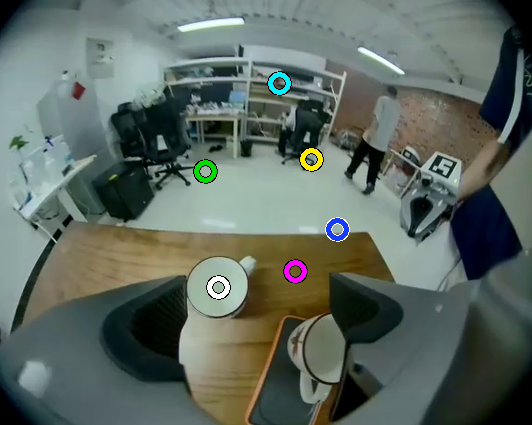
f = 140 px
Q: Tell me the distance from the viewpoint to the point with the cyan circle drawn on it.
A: About 2.23 meters
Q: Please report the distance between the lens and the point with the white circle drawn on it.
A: About 0.15 meters
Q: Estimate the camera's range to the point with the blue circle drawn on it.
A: About 1.42 meters
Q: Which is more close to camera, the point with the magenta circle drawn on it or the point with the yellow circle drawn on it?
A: The point with the magenta circle drawn on it
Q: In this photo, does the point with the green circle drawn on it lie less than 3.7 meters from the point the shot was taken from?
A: Yep
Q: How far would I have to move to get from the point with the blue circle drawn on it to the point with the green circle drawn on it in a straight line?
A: About 1.89 meters
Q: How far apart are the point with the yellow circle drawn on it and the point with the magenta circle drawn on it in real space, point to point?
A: About 2.85 meters
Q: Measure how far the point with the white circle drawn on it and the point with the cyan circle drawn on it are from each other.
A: About 3.46 meters
